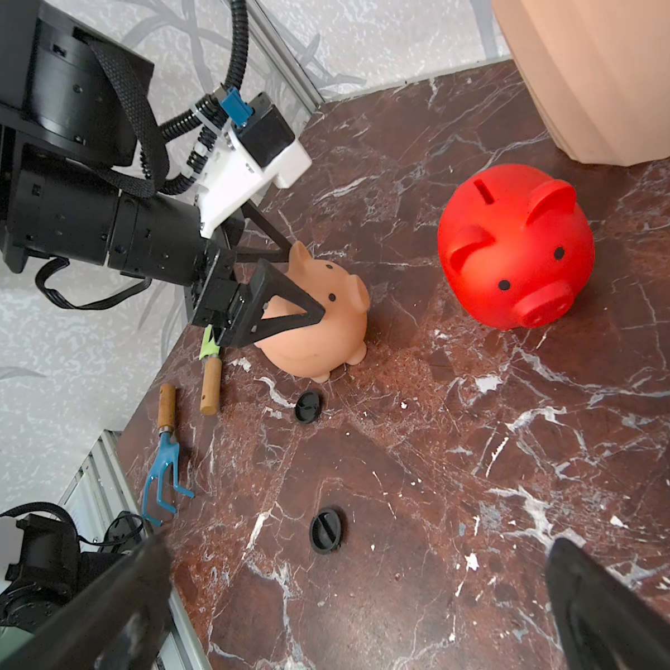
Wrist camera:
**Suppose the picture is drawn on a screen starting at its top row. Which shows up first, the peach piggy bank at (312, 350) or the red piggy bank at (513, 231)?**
The red piggy bank.

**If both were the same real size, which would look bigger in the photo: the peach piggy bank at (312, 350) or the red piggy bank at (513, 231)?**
The red piggy bank.

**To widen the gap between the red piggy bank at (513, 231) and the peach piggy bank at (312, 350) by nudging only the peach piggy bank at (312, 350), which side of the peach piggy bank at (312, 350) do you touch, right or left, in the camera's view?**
Right.

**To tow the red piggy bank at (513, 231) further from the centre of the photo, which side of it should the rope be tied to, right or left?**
Right.

